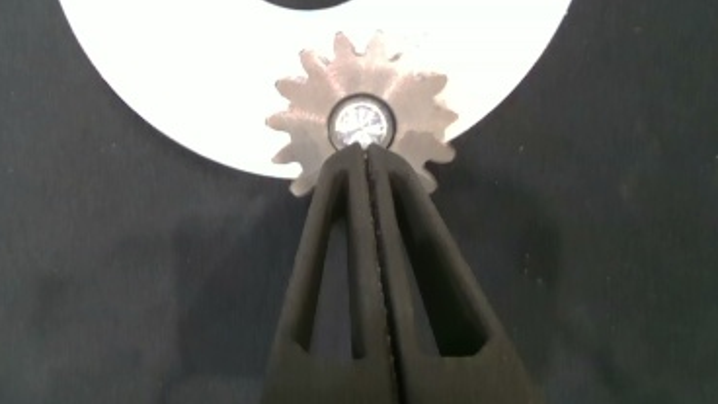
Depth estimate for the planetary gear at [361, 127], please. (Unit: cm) 13.8
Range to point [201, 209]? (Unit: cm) 17.8
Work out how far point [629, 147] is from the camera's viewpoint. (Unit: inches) 6.8
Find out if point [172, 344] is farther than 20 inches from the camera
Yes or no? no
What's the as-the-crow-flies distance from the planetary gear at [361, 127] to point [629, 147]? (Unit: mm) 78
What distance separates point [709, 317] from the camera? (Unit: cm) 18.2
